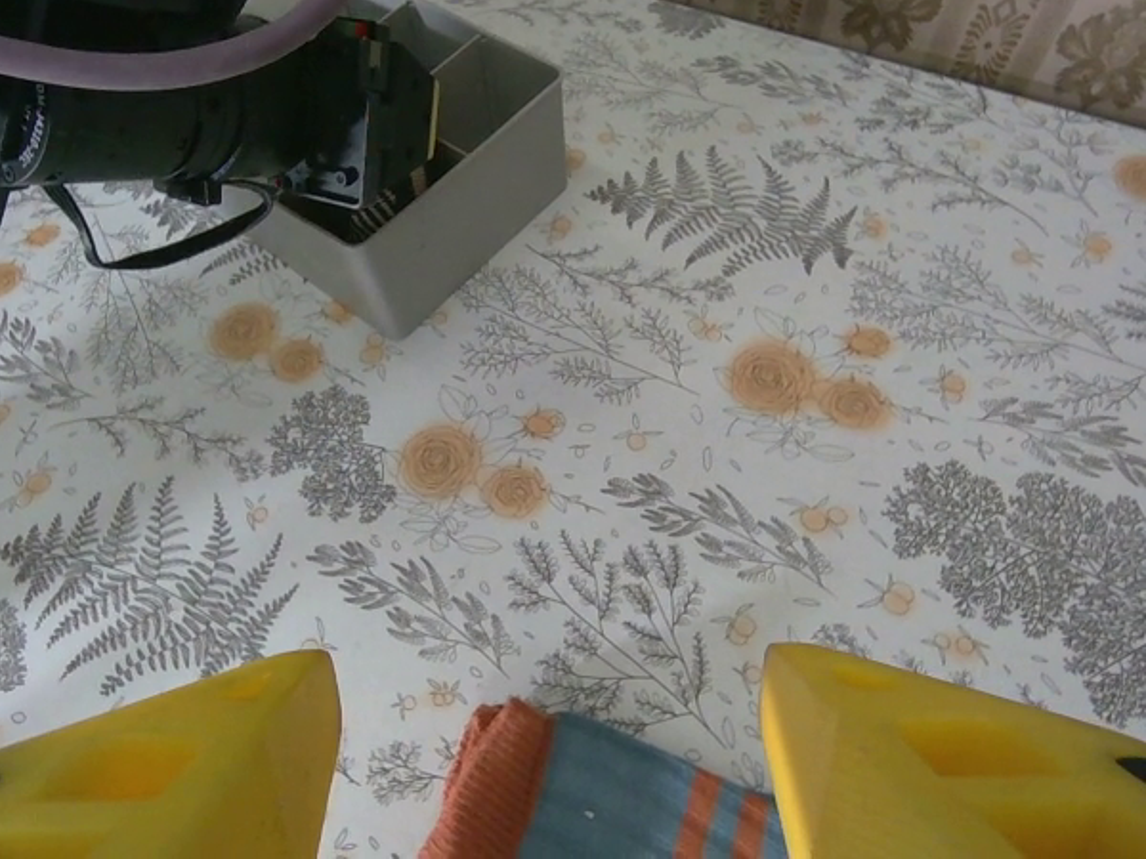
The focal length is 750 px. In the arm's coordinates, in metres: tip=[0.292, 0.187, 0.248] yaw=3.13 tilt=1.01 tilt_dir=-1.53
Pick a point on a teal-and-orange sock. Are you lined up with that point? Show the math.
Teal-and-orange sock: pixel (596, 806)
Going straight down, the gripper lands at: (593, 809)
Gap right in the image ≈ 0.001 m
Gap up in the image ≈ 0.001 m
Image right, in the arm's axes = (cos(yaw), sin(yaw)) = (cos(3.13), sin(3.13)) = (-1.000, 0.012)
Image up, in the arm's axes = (-sin(yaw), cos(yaw)) = (-0.012, -1.000)
Move = gap right × image right + gap up × image up = 0.001 × (-1.000, 0.012) + 0.001 × (-0.012, -1.000) = (-0.001, -0.001) m
Goal = tip + move = (0.292, 0.187) + (-0.001, -0.001) = (0.291, 0.186) m
Distance to move = √((-0.001)² + (-0.001)²) = 0.001 m
Lined up (within 0.02 m)? 0.001 < 0.02, so yes
